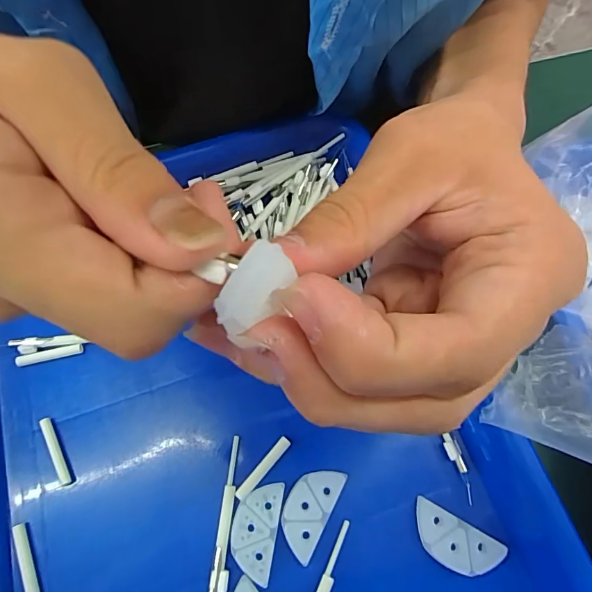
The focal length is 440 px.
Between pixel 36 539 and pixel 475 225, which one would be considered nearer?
pixel 475 225

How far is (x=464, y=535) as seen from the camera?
19.3cm

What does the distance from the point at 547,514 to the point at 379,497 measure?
6.8cm

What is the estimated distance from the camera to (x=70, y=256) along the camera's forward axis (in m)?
0.091

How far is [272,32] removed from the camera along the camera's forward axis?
0.726ft

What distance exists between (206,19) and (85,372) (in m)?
0.191

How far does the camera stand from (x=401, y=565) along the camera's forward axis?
0.640ft

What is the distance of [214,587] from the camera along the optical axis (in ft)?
0.624

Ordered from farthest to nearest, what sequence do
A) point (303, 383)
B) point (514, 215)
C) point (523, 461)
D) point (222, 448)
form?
point (222, 448) > point (523, 461) > point (514, 215) > point (303, 383)

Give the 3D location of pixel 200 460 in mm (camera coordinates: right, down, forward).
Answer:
(-46, 79, 212)

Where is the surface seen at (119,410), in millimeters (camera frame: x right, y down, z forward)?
(-89, 57, 220)

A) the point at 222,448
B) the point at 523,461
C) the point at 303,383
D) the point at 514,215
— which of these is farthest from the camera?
the point at 222,448

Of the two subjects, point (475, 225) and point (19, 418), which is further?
point (19, 418)

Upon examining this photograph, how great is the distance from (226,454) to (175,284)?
0.141 meters

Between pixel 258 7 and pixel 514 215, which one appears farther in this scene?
pixel 258 7

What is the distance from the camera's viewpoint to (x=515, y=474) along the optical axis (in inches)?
7.57

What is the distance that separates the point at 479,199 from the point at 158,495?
18.9 centimetres

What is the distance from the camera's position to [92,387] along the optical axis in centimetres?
22.4

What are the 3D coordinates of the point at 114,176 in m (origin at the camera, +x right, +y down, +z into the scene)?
(-0.040, -0.026, 0.095)

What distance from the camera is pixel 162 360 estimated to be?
0.745ft

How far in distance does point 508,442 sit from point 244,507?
119mm

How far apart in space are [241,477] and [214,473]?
13 mm

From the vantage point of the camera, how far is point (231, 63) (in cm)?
22.7
